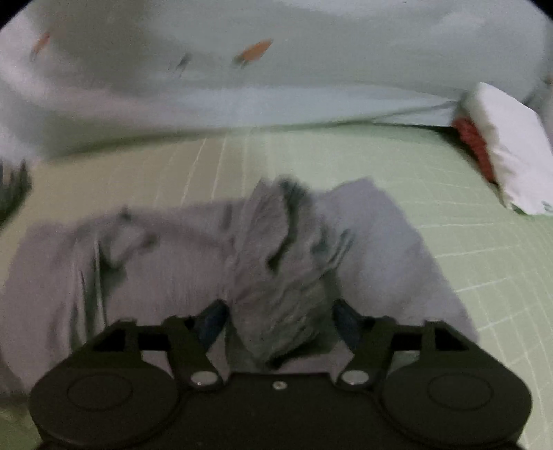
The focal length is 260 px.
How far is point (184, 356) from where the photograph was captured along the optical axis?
2.44 inches

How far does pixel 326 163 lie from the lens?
0.341 metres

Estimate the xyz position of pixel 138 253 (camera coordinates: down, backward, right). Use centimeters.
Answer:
(1.2, -16.9, -10.7)

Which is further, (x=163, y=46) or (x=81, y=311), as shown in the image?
(x=163, y=46)

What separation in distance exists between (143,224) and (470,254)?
0.322 m

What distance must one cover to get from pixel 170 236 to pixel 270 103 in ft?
1.049

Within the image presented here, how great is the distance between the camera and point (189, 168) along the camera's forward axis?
32.3 cm

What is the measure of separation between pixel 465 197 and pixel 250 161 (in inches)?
12.75

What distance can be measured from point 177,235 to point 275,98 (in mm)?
321

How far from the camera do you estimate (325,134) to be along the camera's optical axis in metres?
0.417

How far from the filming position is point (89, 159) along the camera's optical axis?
1.186 feet

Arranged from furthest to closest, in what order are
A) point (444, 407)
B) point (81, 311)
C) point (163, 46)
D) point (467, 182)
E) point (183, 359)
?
point (467, 182), point (163, 46), point (81, 311), point (183, 359), point (444, 407)

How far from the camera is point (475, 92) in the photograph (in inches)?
14.04

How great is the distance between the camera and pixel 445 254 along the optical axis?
0.227 metres

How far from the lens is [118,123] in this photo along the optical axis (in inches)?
13.87

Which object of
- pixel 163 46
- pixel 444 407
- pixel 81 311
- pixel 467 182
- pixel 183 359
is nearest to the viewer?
pixel 444 407

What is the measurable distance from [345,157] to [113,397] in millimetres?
377

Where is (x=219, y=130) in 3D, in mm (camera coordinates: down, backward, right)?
(-186, -407, -108)

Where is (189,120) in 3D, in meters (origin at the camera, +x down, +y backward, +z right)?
(-0.199, -0.384, -0.158)

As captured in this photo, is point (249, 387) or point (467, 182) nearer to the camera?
point (249, 387)

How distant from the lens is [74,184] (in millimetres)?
305

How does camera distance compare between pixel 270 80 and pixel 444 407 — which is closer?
pixel 444 407

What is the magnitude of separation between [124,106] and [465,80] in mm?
660
